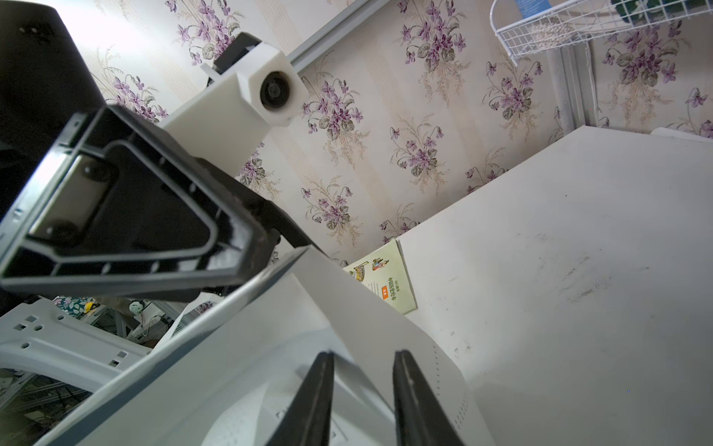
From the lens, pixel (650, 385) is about 7.9 in away.
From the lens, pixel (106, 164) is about 3.2 in away.
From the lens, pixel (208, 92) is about 4.9 in away.
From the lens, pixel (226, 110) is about 5.1 in away.
